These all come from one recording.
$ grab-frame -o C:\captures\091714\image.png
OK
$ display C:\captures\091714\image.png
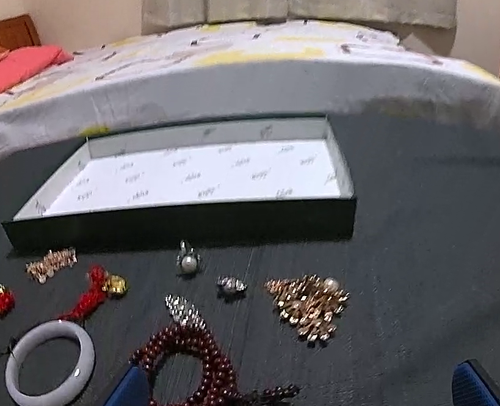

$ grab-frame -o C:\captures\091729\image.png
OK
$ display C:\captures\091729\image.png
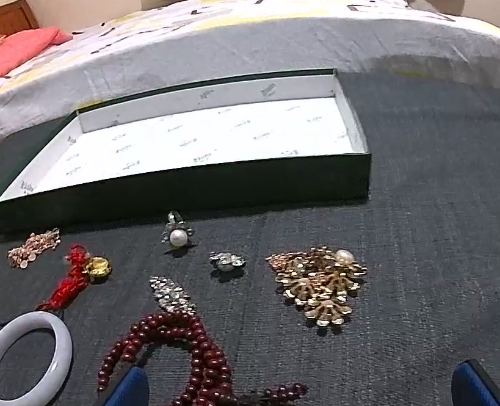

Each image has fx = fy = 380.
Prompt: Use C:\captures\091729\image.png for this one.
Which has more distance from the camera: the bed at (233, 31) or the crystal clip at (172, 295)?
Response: The bed.

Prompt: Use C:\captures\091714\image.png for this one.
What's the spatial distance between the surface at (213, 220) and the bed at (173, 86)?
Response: ~18.0 inches.

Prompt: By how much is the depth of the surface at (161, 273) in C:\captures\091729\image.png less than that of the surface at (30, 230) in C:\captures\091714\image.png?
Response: 3.5 inches.

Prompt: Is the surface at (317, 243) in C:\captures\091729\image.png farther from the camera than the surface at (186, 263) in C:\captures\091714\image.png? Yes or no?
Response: No.

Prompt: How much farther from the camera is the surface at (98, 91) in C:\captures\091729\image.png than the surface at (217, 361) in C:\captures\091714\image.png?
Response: 18.3 inches.

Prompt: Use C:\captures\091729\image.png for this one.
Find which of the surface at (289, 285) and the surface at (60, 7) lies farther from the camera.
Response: The surface at (60, 7).

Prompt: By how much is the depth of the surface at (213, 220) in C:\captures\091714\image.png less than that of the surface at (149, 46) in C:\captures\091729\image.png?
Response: 12.9 inches.

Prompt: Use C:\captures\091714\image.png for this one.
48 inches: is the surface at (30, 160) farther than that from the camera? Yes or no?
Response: No.

